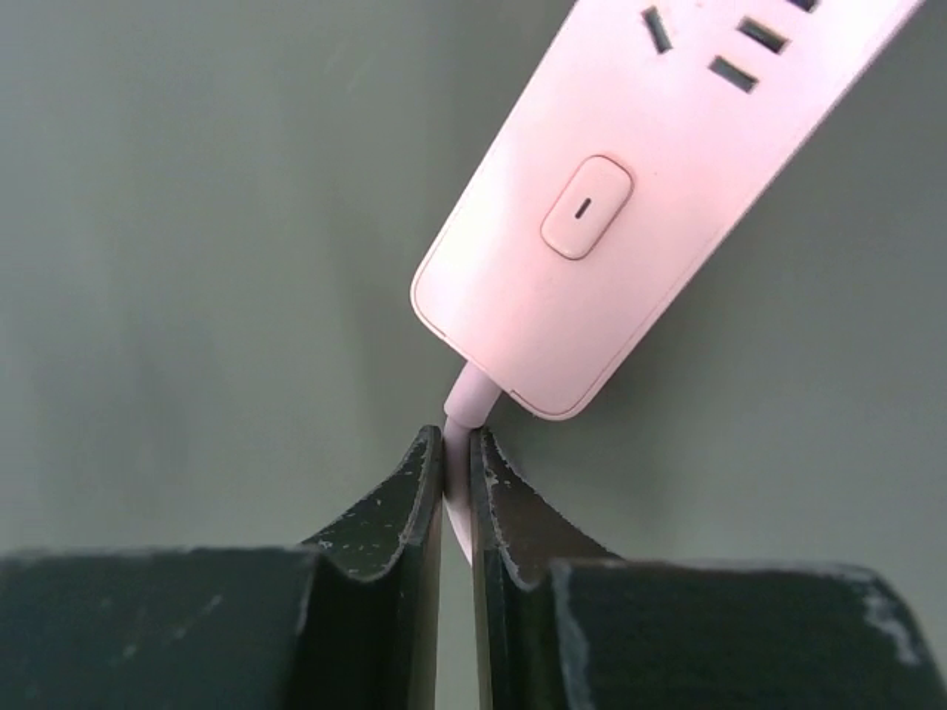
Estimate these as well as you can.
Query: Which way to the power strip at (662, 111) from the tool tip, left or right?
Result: Right
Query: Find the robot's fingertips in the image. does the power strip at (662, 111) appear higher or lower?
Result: Higher
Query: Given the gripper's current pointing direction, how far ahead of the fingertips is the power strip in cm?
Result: Approximately 1.5 cm
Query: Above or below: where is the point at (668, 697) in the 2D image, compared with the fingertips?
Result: Below
